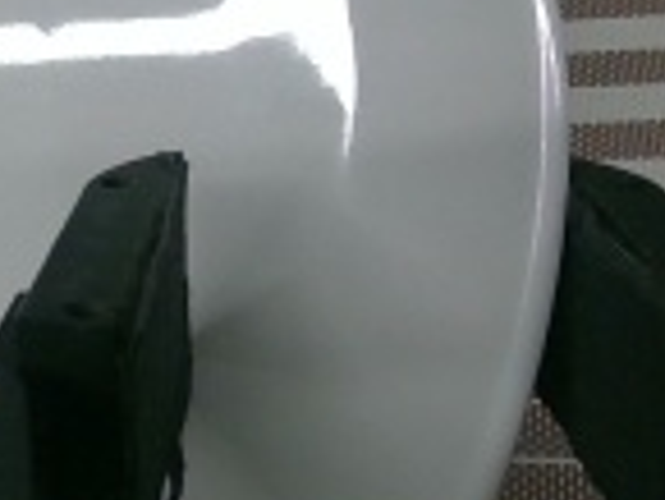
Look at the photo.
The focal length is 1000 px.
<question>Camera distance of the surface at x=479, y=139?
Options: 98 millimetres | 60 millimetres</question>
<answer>98 millimetres</answer>
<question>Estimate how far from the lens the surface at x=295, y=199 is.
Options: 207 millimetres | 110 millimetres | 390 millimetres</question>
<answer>110 millimetres</answer>
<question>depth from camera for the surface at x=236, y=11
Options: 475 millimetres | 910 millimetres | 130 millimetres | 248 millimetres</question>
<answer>130 millimetres</answer>
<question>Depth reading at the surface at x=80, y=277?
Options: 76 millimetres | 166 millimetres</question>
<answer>76 millimetres</answer>
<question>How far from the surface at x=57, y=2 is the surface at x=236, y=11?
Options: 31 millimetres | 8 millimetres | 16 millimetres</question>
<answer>31 millimetres</answer>
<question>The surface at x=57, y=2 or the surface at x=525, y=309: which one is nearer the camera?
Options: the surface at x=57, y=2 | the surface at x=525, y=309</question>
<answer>the surface at x=525, y=309</answer>
